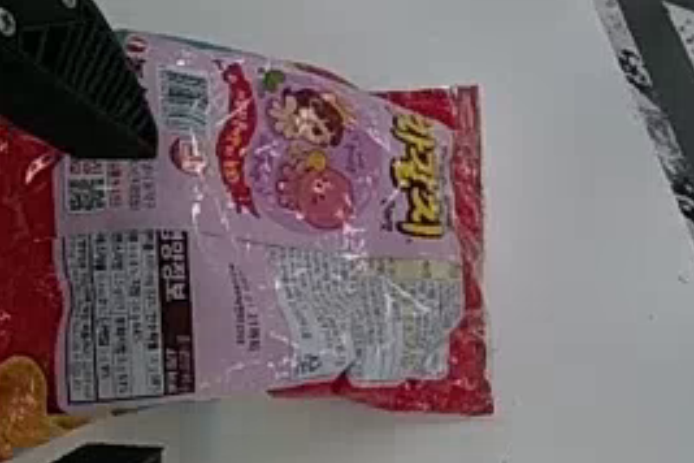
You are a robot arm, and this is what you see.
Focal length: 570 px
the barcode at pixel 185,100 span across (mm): 17
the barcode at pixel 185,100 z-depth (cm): 20.7
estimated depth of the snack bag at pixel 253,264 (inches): 8.2
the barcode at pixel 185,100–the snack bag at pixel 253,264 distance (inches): 2.6
